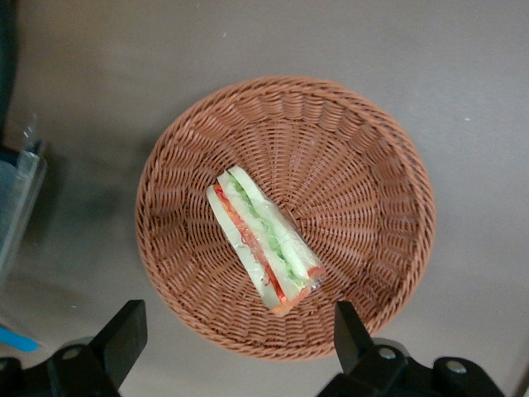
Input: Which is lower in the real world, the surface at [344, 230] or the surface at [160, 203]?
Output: It's the surface at [344, 230].
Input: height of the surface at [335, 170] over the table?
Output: It's 0.7 inches up.
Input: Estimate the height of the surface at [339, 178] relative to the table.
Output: Its height is 0.6 inches.
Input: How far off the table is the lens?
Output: The camera is at 14.0 inches.
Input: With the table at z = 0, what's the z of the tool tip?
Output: I'd estimate 8.3 inches.
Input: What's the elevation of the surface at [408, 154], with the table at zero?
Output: Its height is 2.2 inches.
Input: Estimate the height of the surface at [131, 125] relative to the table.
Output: Its height is 0.0 inches.
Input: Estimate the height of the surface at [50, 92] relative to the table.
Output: It's 0.0 inches up.
